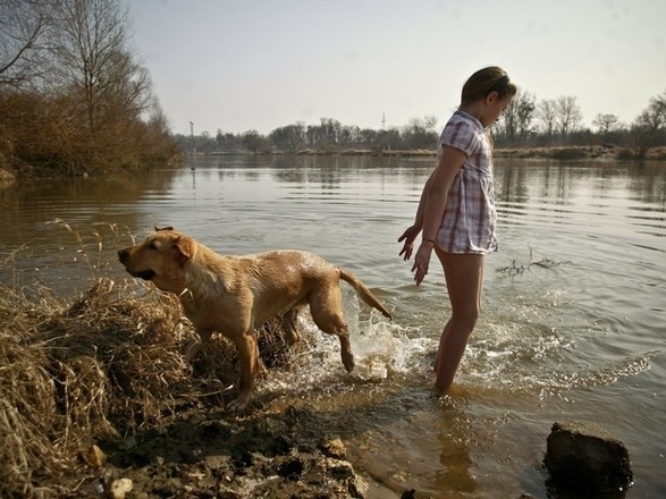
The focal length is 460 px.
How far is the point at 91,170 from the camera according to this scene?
3234 cm

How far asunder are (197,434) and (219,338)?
125 centimetres

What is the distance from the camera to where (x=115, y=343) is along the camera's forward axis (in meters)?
3.67

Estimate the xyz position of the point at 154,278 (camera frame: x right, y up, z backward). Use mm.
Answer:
(-1353, -220, -3454)

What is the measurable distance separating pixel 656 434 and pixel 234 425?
3.23 metres

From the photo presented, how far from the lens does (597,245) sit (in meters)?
10.4

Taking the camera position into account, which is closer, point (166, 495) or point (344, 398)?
point (166, 495)

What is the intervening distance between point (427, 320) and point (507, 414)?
236cm

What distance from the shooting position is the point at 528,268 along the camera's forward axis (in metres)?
8.70

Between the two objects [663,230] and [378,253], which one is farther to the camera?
[663,230]

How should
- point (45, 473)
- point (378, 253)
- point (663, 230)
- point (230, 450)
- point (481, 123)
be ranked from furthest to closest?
point (663, 230), point (378, 253), point (481, 123), point (230, 450), point (45, 473)

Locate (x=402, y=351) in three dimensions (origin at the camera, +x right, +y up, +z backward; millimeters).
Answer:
(768, -1129, -5105)

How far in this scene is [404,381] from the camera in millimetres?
4471

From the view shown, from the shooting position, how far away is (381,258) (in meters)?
9.43

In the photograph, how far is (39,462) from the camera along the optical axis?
245 cm

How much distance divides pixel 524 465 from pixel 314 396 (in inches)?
70.0

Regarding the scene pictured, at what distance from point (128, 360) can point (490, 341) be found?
3927mm

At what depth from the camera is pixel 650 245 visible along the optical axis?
10.2 m

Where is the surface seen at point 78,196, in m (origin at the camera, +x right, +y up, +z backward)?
(-10.56, 2.19, -18.84)

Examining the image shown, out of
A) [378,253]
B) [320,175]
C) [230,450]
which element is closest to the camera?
[230,450]

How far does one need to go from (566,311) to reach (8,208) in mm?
16032

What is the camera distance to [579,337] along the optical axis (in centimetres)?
557

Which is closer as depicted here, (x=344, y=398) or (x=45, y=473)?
(x=45, y=473)
